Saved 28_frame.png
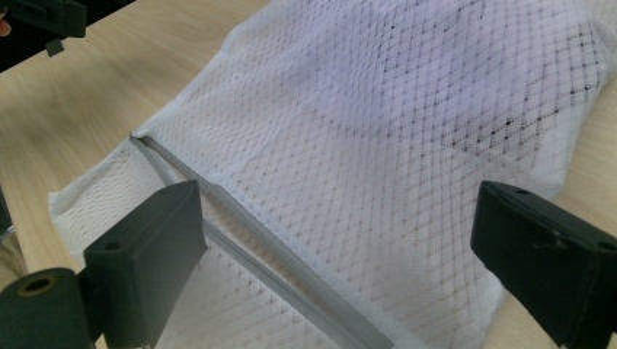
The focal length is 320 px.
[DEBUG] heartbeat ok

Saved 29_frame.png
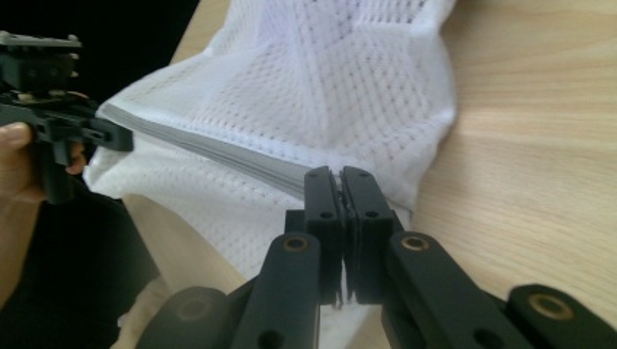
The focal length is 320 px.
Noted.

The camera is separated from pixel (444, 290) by 0.054 m.
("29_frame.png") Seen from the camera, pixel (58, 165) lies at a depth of 0.298 m.
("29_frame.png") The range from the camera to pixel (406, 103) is 0.156 m.
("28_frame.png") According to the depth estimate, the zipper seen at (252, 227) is 0.192 m from the camera.
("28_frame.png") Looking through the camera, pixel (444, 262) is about 0.155 m away.
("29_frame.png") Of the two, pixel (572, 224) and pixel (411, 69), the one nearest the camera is pixel (572, 224).
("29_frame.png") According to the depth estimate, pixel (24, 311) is 0.445 m from the camera.
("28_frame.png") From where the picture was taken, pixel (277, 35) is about 0.273 m away.
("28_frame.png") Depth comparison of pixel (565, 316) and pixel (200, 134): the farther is pixel (200, 134).
